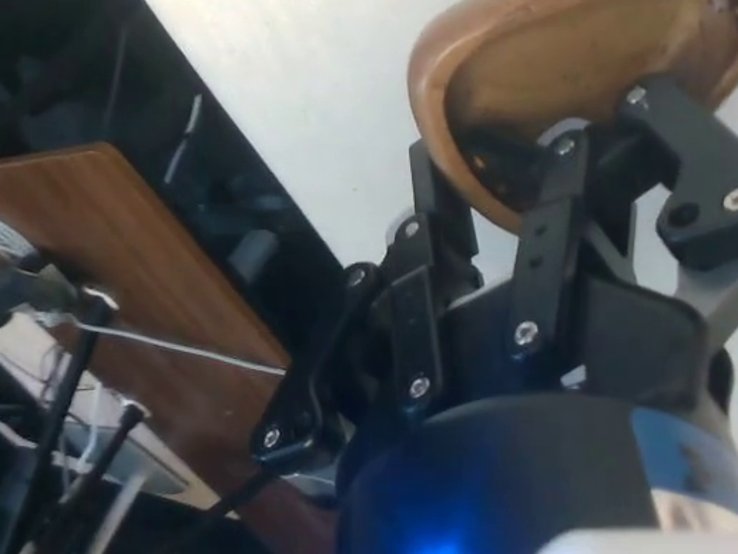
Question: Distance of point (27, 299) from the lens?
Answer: 79.7 cm from the camera.

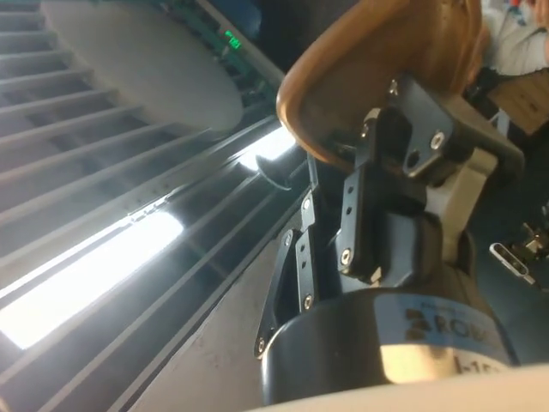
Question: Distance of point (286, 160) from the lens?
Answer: 378.5 cm from the camera.

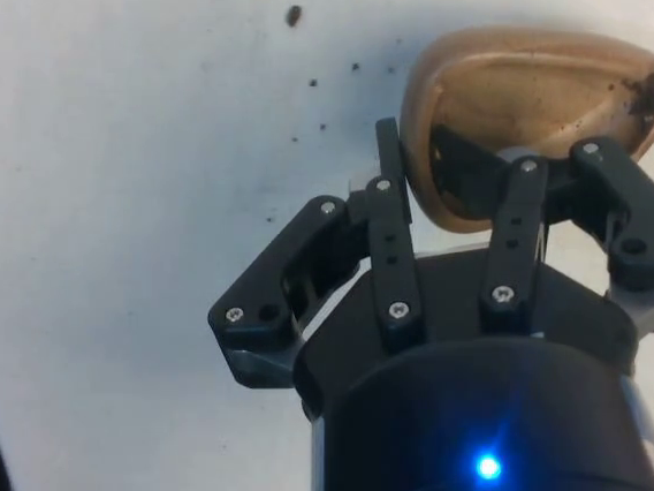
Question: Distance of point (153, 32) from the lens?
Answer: 28.7 cm from the camera.

